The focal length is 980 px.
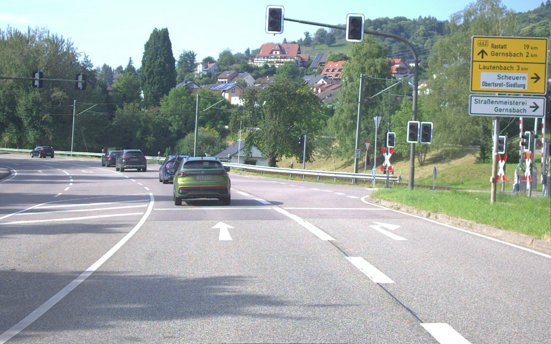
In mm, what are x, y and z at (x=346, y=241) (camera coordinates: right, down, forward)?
(1293, 1286, 17523)

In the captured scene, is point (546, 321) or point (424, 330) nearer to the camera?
point (424, 330)

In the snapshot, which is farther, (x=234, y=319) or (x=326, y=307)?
(x=326, y=307)

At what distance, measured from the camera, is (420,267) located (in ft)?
44.3

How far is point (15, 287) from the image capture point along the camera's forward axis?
37.0 ft

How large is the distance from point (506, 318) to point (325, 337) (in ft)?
6.82

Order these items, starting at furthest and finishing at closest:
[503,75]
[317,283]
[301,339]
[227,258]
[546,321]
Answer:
[503,75]
[227,258]
[317,283]
[546,321]
[301,339]

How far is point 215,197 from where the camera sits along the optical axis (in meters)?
29.0

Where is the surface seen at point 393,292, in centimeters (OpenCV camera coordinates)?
(135, 139, 1104)

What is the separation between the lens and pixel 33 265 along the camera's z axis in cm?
1348

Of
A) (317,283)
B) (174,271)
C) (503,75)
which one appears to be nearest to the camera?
(317,283)

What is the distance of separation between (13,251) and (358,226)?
7.91 meters

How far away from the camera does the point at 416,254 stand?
15.3 metres

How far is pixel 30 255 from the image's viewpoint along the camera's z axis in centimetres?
1469

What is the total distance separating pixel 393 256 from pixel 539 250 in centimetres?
287

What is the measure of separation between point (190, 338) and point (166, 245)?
8566mm

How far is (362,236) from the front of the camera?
60.2 ft

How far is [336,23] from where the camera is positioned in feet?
117

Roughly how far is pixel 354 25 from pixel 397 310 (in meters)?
26.4

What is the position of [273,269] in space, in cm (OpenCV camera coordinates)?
(-1, 134, 1318)

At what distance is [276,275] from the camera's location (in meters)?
12.3

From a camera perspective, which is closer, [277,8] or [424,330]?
[424,330]

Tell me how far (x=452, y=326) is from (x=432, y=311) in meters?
0.86
